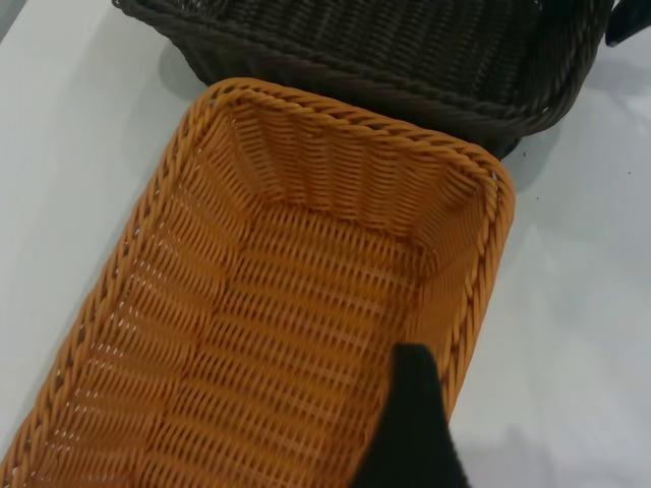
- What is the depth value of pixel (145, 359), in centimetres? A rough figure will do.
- 37 centimetres
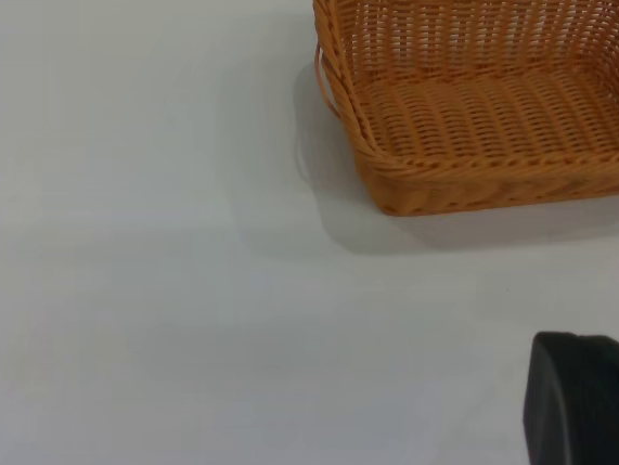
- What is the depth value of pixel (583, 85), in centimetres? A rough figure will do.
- 51 centimetres
